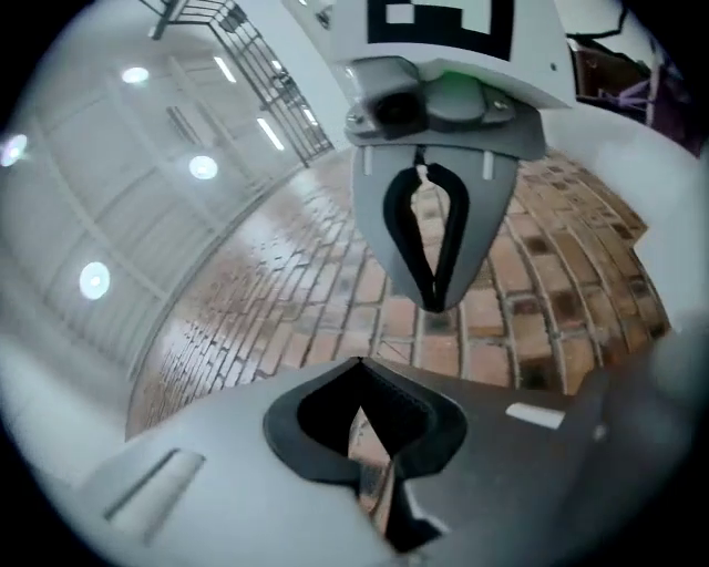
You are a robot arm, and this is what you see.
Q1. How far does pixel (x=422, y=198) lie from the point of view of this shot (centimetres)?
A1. 41.0

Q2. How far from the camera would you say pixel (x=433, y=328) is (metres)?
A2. 0.207

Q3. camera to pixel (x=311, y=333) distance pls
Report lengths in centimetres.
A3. 29.4

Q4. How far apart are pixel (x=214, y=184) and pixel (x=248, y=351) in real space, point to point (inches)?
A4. 150.4

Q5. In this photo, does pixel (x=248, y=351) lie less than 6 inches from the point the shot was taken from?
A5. No

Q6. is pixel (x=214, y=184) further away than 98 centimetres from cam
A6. Yes

